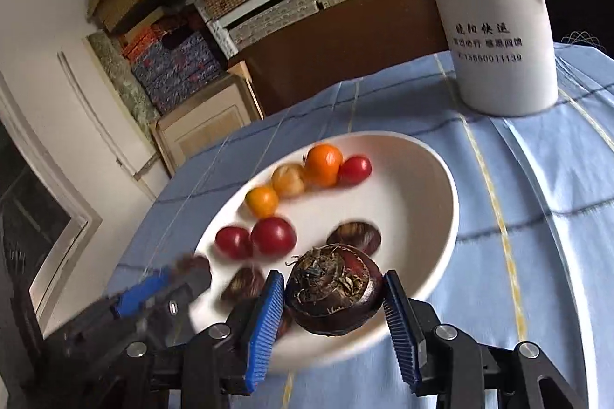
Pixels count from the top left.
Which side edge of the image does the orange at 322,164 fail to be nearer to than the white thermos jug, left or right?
right
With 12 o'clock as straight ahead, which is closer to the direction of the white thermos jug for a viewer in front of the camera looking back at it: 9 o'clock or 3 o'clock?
9 o'clock
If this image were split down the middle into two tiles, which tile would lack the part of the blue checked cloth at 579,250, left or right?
left
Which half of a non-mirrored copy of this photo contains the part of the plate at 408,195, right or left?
right
